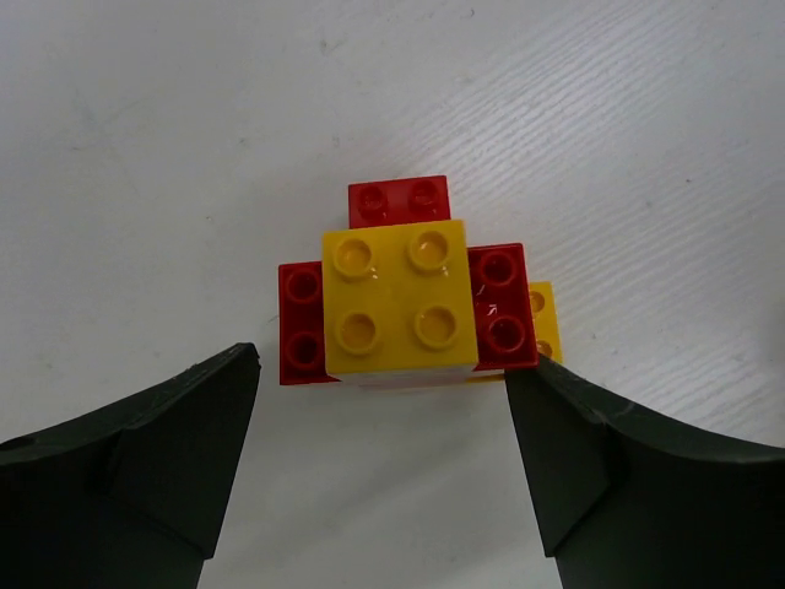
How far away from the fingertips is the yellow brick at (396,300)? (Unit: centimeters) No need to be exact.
Approximately 5 centimeters.
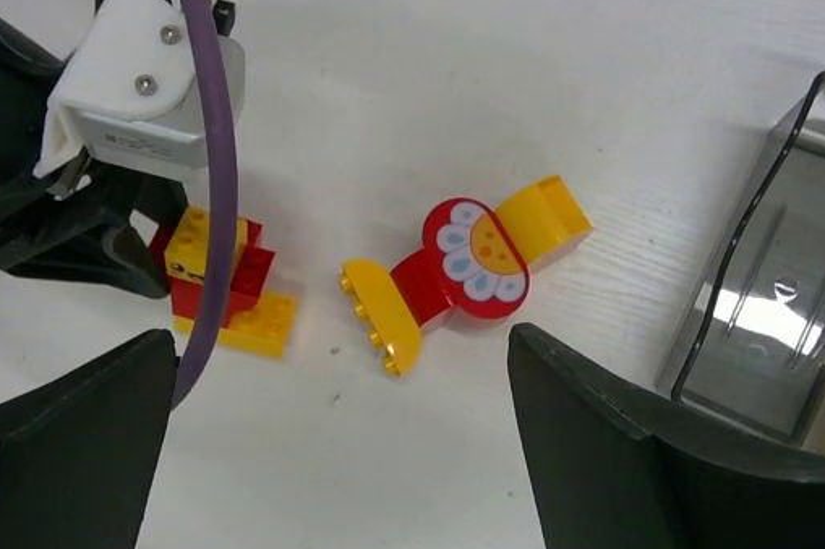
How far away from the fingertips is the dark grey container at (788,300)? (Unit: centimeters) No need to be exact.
Approximately 28 centimeters.
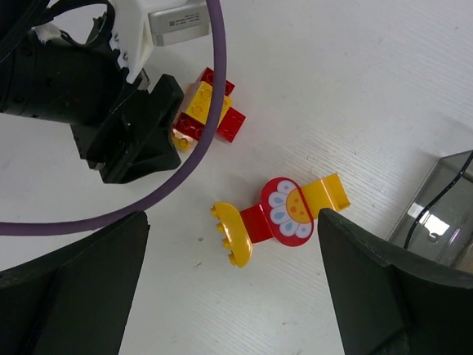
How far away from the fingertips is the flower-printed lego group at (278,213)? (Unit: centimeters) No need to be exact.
Approximately 14 centimeters.
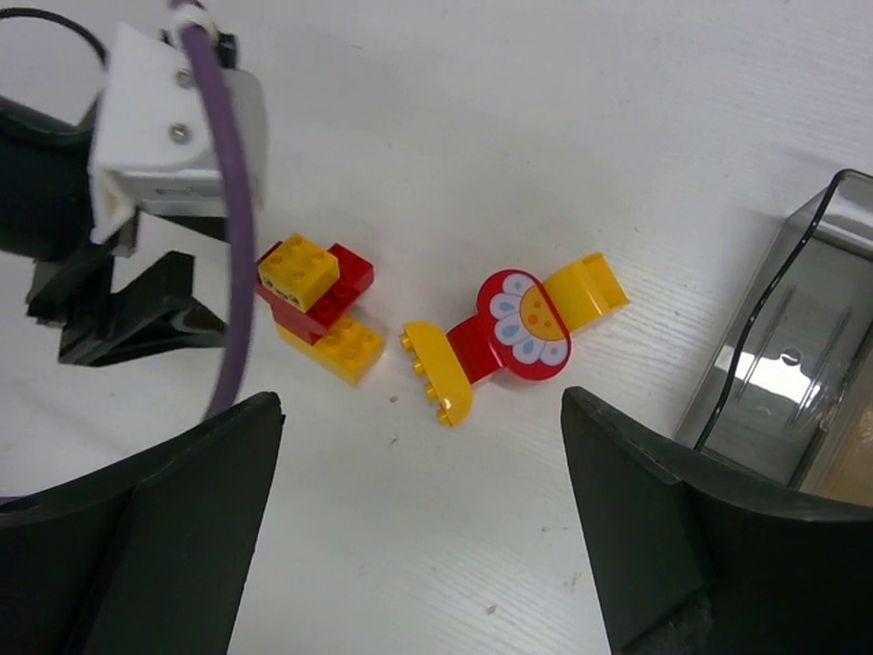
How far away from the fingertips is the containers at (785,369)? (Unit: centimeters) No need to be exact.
Approximately 26 centimeters.
